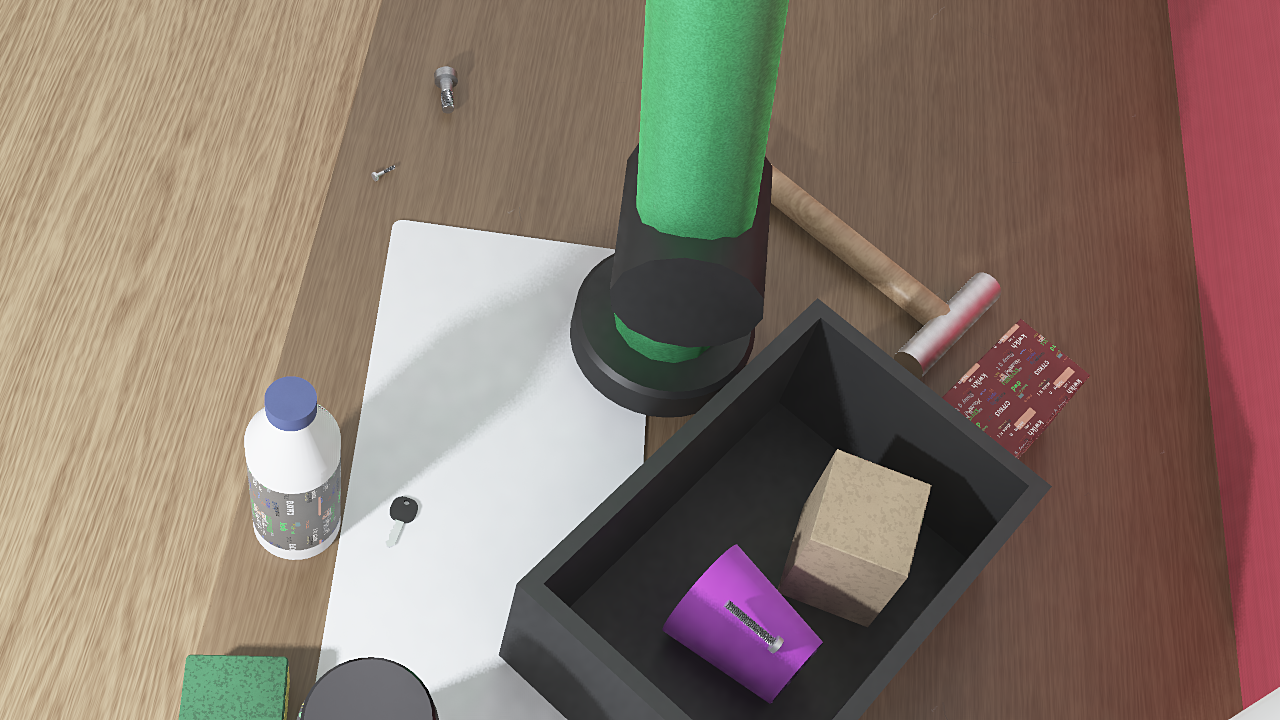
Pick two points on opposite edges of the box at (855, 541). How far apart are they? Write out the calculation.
Real size: about 11.0 cm
Edge pixels: (829, 611), (883, 467)
Size in pixels = sqrt((883 - 829)^2 + (611 - 467)^2) = 154 px
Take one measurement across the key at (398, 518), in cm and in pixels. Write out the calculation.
Real size: about 3.6 cm
Edge pixels: (386, 545), (409, 498)
Size in pixels = sqrt((409 - 386)^2 + (545 - 498)^2) = 52 px
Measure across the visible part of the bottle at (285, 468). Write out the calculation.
Real size: about 5.5 cm
Edge pixels: (247, 468), (340, 468)
Size in pixels = 340 - 247 = 93 px
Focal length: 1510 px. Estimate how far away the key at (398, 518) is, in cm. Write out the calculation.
Distance from the camera = focal length * real size / size in pixels = 1510 * 3.6 / 52 = 104.5 cm
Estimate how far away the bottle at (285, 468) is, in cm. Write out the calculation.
Distance from the camera = focal length * real size / size in pixels = 1510 * 5.5 / 93 = 89.3 cm
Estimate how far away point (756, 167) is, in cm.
93.4
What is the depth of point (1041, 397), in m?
1.080
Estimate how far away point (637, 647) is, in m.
1.011
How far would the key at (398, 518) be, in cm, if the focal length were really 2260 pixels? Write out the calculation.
Distance from the camera = focal length * real size / size in pixels = 2260 * 3.6 / 52 = 156.5 cm
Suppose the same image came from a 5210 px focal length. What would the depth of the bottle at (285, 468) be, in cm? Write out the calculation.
Distance from the camera = focal length * real size / size in pixels = 5210 * 5.5 / 93 = 308.1 cm
